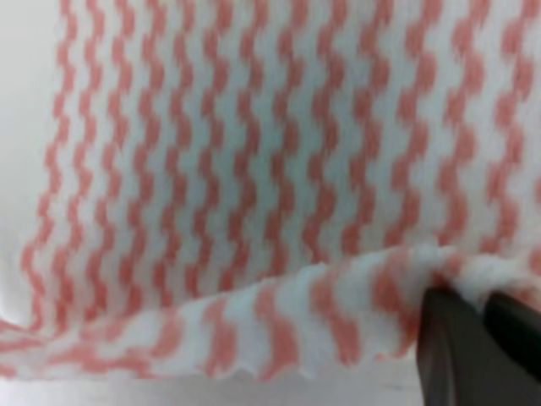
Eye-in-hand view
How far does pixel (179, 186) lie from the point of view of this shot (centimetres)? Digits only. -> 17.4
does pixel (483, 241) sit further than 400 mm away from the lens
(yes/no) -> no
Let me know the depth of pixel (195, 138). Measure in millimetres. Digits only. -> 173
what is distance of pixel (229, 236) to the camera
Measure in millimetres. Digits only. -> 169
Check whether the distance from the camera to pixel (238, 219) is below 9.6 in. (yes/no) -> yes
